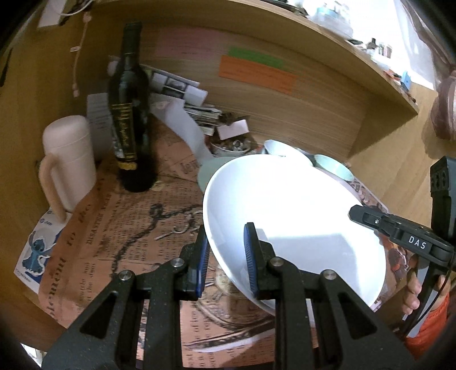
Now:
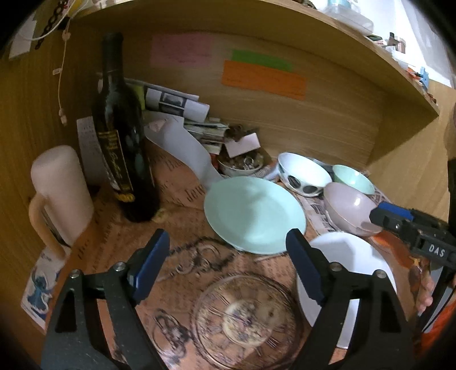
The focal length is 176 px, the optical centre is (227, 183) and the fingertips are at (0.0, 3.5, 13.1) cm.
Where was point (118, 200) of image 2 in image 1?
[120, 169]
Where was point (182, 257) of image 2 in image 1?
[177, 219]
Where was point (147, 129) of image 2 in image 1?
[153, 107]
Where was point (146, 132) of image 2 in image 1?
[152, 109]
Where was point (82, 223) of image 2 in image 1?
[85, 189]
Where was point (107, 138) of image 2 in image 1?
[120, 109]
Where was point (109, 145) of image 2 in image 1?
[121, 115]
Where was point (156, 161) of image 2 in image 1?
[157, 137]
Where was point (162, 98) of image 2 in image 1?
[166, 82]
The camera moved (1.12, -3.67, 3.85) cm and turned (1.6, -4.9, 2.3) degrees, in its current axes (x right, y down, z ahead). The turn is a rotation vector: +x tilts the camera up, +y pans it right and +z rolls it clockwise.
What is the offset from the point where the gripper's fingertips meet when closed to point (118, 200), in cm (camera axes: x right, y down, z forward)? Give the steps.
In image 1: (120, 169)
Lens distortion: too large to triangulate
Estimated depth ≈ 24.2 cm
Right of the camera ≈ -17.7 cm
Down from the camera ≈ 2.7 cm
From the fingertips = (right, down, depth) - fingertips = (-17.7, 2.7, 24.2) - (0.0, 3.5, 13.1) = (-17.7, -0.8, 11.1) cm
Would closing now pinch that exact spot? no
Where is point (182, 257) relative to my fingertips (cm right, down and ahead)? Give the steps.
In image 1: (177, 219)
Lens distortion: too large to triangulate
Estimated depth ≈ 21.9 cm
Right of the camera ≈ -6.2 cm
Down from the camera ≈ 10.1 cm
From the fingertips = (right, down, depth) - fingertips = (-6.2, 10.1, 21.9) - (0.0, 3.5, 13.1) = (-6.2, 6.6, 8.8) cm
Would closing now pinch that exact spot? no
